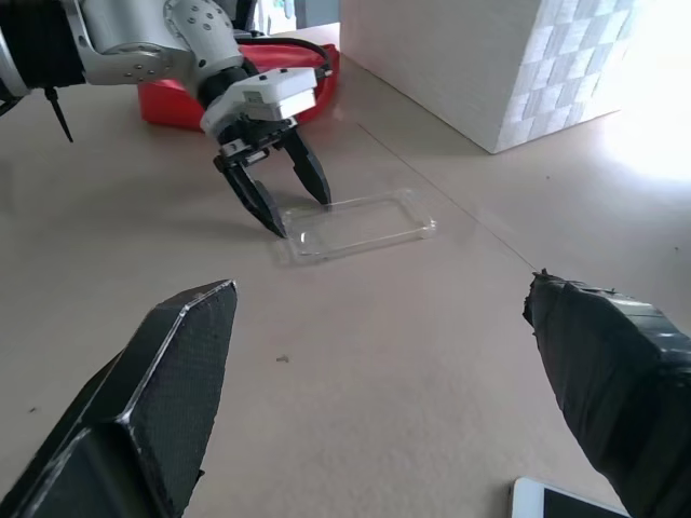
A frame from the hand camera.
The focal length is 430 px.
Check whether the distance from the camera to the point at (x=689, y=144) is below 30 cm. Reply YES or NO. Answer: NO
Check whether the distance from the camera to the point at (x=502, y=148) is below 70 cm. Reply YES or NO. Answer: YES
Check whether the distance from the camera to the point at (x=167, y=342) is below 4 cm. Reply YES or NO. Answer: NO
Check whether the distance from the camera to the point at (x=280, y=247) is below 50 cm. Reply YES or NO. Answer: YES
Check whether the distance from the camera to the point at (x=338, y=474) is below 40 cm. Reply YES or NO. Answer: YES
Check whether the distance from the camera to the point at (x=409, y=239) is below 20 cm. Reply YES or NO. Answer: NO
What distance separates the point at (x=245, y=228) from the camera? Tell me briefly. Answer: Looking through the camera, the point at (x=245, y=228) is about 35.9 cm away.
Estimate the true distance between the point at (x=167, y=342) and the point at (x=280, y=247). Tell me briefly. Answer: Taking depth into account, the point at (x=167, y=342) and the point at (x=280, y=247) are 27.7 cm apart.
